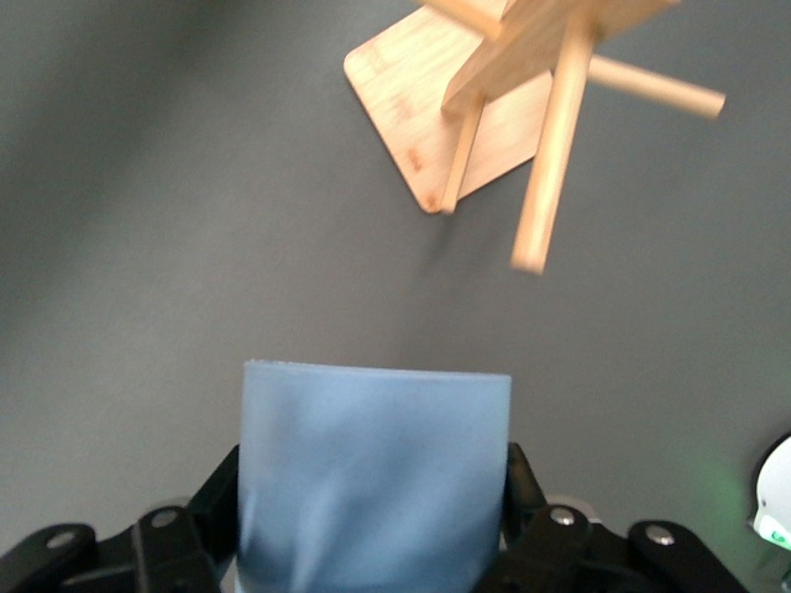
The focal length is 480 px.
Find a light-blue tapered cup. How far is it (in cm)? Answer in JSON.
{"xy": [372, 468], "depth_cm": 11.9}
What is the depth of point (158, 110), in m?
0.44
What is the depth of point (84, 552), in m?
0.10
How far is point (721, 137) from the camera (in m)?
0.46
